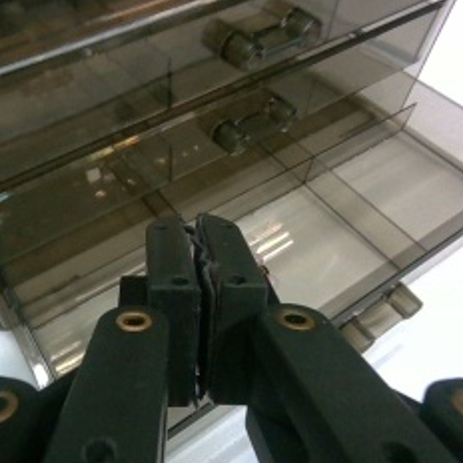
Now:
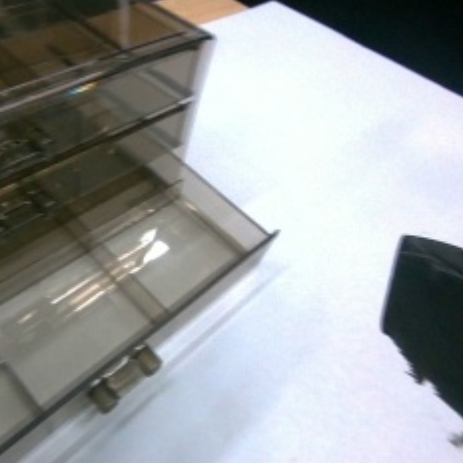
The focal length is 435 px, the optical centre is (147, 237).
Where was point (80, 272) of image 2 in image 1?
[297, 204]
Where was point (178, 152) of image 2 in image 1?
[411, 71]
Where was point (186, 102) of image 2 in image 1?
[438, 0]
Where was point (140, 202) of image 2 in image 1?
[356, 134]
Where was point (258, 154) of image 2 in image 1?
out of view
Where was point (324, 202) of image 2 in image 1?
out of view
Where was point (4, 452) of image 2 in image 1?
hidden
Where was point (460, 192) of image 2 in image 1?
out of view
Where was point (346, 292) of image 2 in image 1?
out of view
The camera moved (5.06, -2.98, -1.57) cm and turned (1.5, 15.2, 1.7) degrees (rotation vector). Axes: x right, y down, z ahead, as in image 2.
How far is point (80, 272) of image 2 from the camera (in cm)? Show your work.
Match in image 1: (297, 204)
Lens distortion: small
Corrected for the turn = (297, 204) rotated by (-1.5, -15.2, -1.7) degrees = (175, 214)
Disparity in x = 175 - 80 = 95 px
Pixels from centre = 175 - 147 = 28 px
Depth = (focal length * move right - pixels from centre * move ahead) / disparity = (435 * 5.06 - 28 * (-1.57)) / 95 = (2201.1 - (-43.96)) / 95 = 2245.06 / 95 = 23.6 cm
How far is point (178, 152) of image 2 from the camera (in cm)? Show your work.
Match in image 1: (411, 71)
Lens distortion: small
Corrected for the turn = (411, 71) rotated by (-1.5, -15.2, -1.7) degrees = (267, 96)
Disparity in x = 267 - 178 = 89 px
Pixels from centre = 267 - 147 = 120 px
Depth = (focal length * move right - pixels from centre * move ahead) / disparity = (435 * 5.06 - 120 * (-1.57)) / 89 = (2201.1 - (-188.4)) / 89 = 2389.5 / 89 = 26.8 cm
